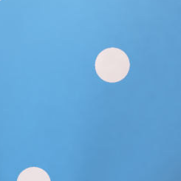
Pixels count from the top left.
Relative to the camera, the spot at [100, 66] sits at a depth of 6 in.
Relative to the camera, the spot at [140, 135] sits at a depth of 6 in.
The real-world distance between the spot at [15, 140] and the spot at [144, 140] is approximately 2 in.
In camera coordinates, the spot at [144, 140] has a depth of 6 in.
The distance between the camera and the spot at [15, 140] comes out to 6 in.
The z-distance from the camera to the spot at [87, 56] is 6 in.
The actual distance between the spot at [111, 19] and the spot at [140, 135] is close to 2 in.
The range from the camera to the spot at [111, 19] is 6 in.
